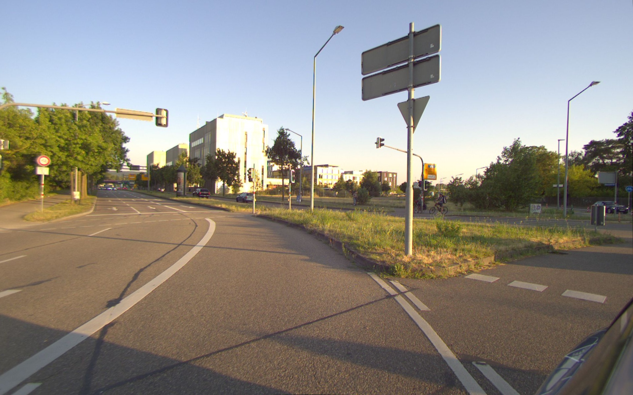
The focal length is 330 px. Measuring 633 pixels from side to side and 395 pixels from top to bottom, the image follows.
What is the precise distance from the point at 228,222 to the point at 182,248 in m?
7.43

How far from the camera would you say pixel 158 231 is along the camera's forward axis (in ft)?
42.3

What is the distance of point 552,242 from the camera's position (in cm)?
967

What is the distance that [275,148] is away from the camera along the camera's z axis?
48331 millimetres

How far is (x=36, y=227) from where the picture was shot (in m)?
14.4

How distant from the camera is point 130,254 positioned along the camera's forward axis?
26.9 feet

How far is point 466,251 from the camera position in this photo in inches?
295

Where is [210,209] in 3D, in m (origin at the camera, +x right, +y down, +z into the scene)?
(-8.35, 1.24, 26.80)

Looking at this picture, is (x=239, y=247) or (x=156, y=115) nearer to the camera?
(x=239, y=247)

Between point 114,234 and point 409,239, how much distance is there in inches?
410

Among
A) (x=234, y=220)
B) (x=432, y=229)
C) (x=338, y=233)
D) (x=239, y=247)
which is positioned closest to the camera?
(x=239, y=247)

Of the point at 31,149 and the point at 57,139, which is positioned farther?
the point at 57,139

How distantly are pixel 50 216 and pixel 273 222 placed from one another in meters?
12.9

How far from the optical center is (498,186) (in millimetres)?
34669

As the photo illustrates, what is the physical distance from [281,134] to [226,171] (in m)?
30.0

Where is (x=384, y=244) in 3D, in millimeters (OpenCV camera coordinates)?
(1798, 1201, 8091)

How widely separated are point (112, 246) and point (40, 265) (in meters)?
2.64

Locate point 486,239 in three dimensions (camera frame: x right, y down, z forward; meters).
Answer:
(4.81, 1.21, 9.04)

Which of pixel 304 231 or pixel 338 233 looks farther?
pixel 304 231

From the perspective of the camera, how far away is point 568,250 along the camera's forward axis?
30.7 ft

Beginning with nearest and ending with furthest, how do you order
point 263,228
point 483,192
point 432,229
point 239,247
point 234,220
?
1. point 239,247
2. point 432,229
3. point 263,228
4. point 234,220
5. point 483,192

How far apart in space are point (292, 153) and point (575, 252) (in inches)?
1718

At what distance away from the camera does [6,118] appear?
77.5ft
